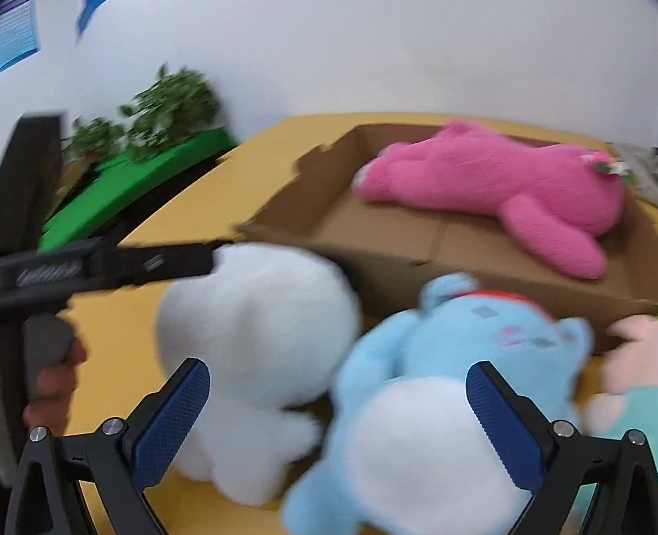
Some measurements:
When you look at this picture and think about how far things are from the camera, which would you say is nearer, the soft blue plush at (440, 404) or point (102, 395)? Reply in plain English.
The soft blue plush at (440, 404) is the nearer one.
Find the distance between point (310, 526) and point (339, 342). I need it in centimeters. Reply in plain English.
That's roughly 12.5cm.
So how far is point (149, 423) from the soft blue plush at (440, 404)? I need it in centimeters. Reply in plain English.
approx 12.2cm
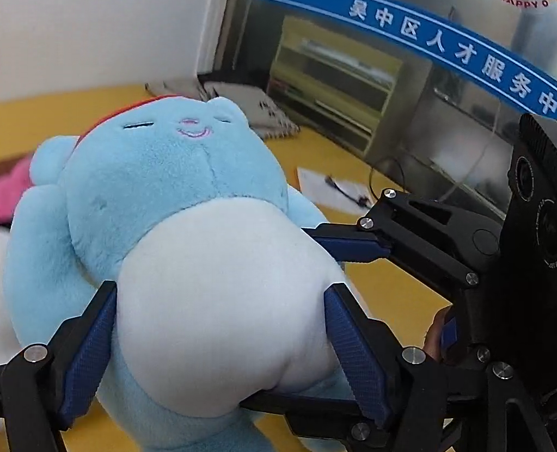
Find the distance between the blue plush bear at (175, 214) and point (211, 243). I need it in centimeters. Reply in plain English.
That's roughly 2.0cm.
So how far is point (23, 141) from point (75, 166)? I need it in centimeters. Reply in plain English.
approx 58.6cm
